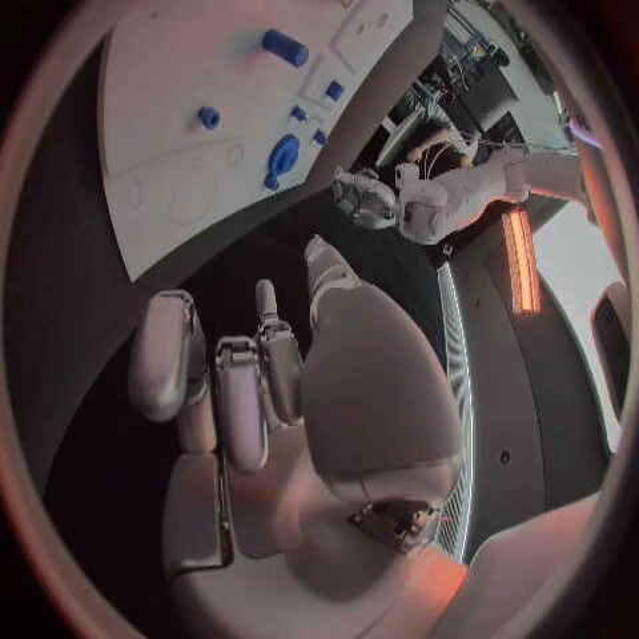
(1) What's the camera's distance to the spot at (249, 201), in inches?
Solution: 10.6
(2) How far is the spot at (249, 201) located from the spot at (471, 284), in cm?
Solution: 253.7
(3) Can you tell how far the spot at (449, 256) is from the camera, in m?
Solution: 2.323
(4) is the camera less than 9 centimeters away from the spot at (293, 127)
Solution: no
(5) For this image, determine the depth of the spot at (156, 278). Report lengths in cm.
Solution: 18.9
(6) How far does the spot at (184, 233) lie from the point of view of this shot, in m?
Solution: 0.183
